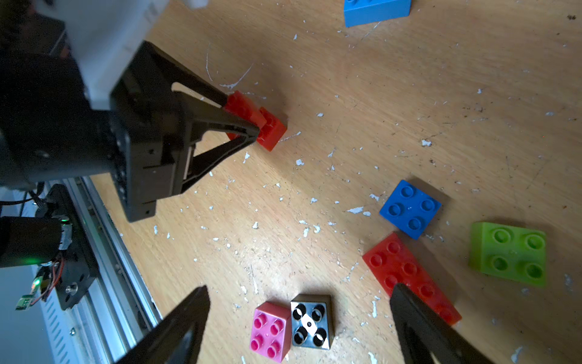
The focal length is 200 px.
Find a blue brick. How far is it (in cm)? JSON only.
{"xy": [411, 207], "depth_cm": 15.4}
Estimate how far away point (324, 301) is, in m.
0.166
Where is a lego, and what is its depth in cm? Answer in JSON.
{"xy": [271, 325], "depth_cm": 17.0}
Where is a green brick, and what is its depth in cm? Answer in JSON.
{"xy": [508, 249], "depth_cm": 13.1}
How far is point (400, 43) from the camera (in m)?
0.204
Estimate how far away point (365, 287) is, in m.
0.173
